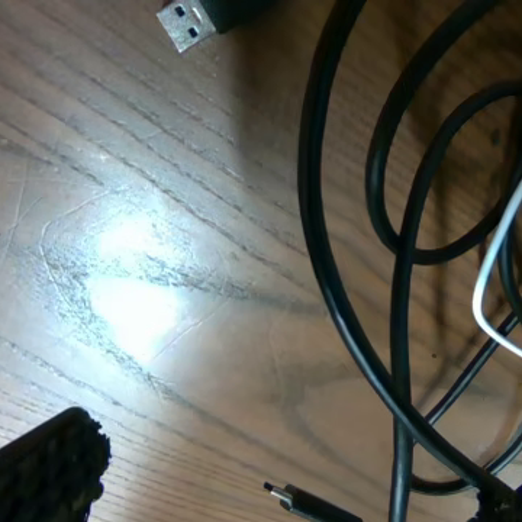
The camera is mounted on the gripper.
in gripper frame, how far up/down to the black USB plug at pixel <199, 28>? 0.073m up
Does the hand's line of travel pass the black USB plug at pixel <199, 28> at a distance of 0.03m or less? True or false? false
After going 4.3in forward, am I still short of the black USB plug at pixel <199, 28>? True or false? false
